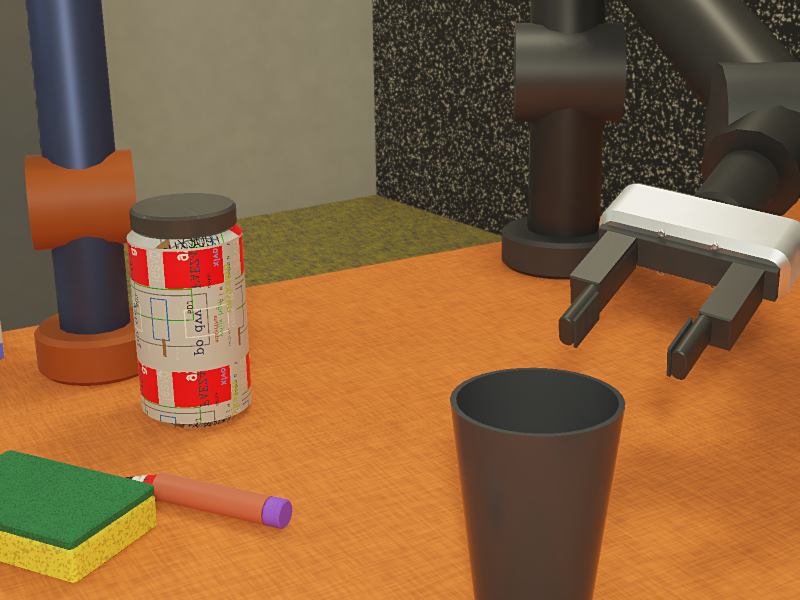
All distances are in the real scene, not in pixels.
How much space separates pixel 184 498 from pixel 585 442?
0.272 m

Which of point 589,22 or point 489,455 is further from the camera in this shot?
point 589,22

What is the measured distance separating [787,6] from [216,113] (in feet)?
6.848

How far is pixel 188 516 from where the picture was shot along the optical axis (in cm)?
71.6

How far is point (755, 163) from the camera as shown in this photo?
0.791 meters

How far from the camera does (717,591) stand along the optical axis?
2.070 feet

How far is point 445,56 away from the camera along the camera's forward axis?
4.345m

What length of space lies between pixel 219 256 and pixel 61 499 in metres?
0.197

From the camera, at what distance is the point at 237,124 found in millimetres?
4460

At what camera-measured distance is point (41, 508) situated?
671 millimetres

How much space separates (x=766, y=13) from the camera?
3181 millimetres

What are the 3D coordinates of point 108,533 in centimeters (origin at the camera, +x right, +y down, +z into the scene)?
(-15.8, 12.7, 66.4)

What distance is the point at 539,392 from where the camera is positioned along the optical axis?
62.4 cm

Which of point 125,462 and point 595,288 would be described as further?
point 125,462

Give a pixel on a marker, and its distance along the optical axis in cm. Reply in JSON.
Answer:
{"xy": [220, 499], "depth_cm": 70.7}

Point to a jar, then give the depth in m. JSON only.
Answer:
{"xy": [189, 309], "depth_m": 0.802}

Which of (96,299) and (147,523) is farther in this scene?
(96,299)

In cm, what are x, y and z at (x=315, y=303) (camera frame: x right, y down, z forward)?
(-7.5, 0.3, 108.5)

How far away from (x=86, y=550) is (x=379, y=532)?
0.161 meters
